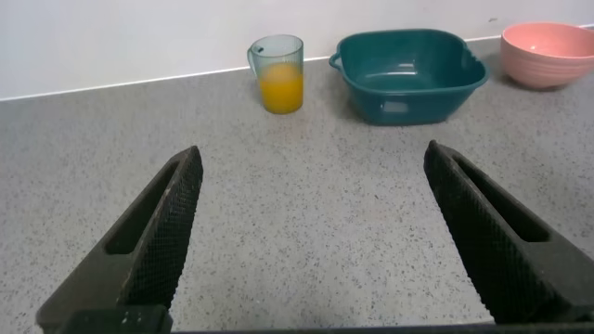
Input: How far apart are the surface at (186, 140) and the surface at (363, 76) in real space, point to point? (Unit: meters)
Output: 0.343 m
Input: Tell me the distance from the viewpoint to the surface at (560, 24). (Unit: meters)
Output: 0.526 m
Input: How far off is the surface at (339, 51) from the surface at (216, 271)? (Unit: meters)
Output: 0.382 m
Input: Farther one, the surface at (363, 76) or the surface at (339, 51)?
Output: the surface at (363, 76)
